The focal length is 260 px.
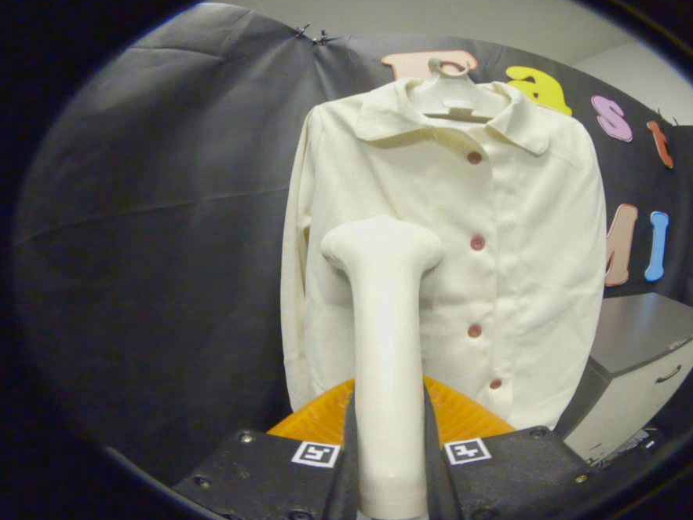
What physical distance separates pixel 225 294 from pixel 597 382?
592mm

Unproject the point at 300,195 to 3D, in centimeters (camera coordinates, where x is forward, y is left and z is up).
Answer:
(29.1, 5.6, 8.6)

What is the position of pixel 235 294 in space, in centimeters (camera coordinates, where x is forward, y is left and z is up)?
(41.6, 19.5, -6.6)

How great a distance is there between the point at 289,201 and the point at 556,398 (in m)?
0.45

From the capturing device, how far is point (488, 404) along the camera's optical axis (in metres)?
0.22

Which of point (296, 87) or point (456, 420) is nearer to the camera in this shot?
point (456, 420)

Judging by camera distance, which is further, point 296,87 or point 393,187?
point 296,87

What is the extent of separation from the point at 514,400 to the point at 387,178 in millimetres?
331

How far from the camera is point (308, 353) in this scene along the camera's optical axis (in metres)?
0.29

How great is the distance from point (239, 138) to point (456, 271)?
474 millimetres

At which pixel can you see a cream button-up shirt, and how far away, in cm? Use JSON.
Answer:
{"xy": [514, 252], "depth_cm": 22.0}

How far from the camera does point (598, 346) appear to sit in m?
0.23

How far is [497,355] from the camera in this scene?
0.728 feet

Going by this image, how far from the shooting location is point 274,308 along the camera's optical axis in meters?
0.46

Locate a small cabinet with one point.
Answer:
(640, 370)

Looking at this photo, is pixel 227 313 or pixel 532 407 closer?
pixel 532 407

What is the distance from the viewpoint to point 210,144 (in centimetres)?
38.4

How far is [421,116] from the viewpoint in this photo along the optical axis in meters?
0.23

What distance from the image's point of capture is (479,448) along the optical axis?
49mm

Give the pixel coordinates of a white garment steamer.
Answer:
(386,331)

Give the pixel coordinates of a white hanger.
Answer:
(452, 95)
